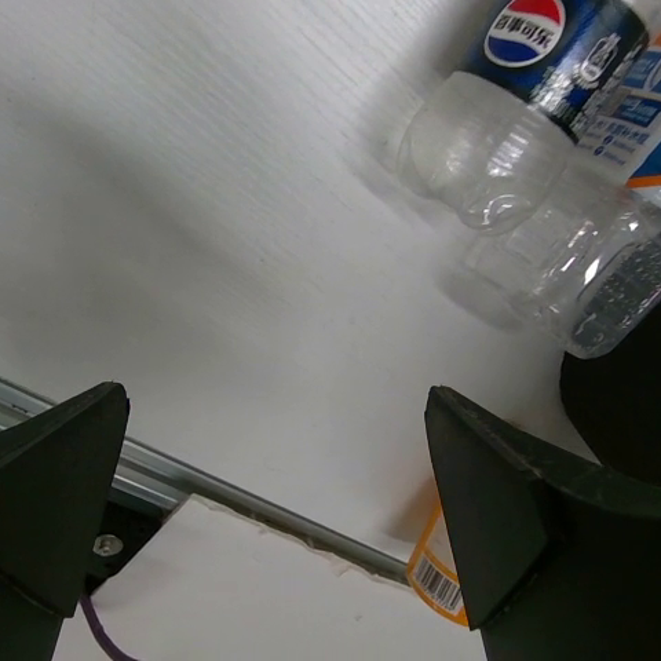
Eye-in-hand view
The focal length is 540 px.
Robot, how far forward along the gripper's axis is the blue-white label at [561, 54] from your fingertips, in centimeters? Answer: 10.9 cm forward.
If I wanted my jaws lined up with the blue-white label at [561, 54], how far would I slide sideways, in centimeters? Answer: That's 9.6 cm right.
